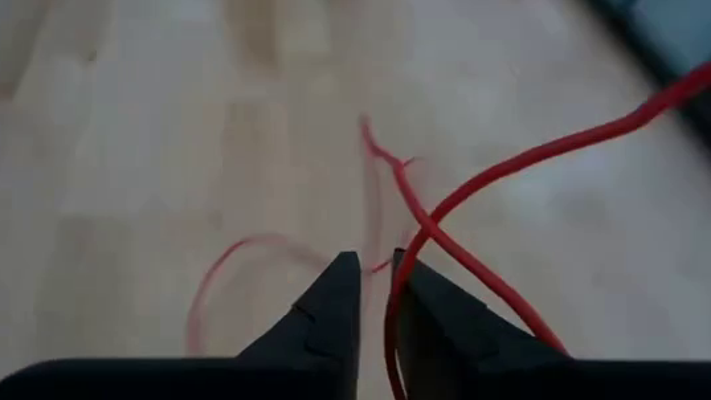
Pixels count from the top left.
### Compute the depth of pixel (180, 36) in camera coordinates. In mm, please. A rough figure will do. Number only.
324

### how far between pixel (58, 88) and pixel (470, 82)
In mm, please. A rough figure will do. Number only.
306

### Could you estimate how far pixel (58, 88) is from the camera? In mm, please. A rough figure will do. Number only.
272

